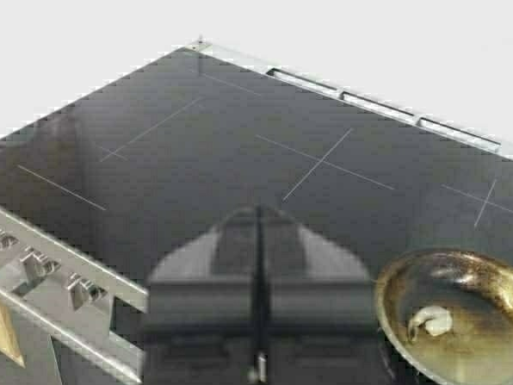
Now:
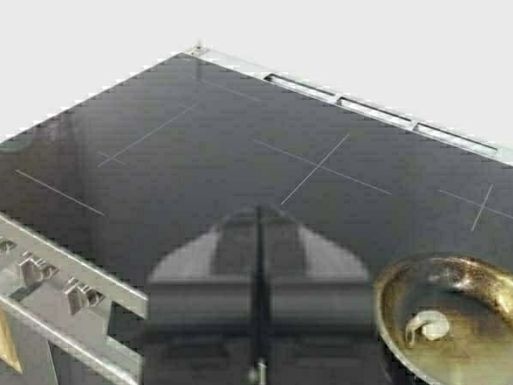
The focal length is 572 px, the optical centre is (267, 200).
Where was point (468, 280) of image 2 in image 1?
[471, 275]
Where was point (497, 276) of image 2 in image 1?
[499, 271]
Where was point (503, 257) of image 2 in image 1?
[505, 252]
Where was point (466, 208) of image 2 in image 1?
[469, 203]
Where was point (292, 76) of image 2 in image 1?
[292, 69]
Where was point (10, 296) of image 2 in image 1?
[11, 290]
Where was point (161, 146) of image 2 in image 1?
[162, 140]
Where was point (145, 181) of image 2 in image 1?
[146, 175]
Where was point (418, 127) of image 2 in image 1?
[420, 121]
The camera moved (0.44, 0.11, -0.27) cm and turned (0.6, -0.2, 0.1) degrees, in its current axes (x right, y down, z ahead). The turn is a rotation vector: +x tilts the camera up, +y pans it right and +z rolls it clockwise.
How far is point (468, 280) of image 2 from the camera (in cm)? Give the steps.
In image 1: (471, 275)
Lens distortion: small
Corrected for the turn = (471, 275) rotated by (-0.6, 0.2, -0.1) degrees = (474, 281)
Shift in x = 474 - 468 = 6 px, too small to triangulate
Estimated depth ~ 61.4 cm
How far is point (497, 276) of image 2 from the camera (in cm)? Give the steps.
In image 1: (499, 271)
Lens distortion: small
Corrected for the turn = (499, 271) rotated by (-0.6, 0.2, -0.1) degrees = (502, 277)
Shift in x = 502 - 497 = 5 px, too small to triangulate
Estimated depth ~ 60.1 cm
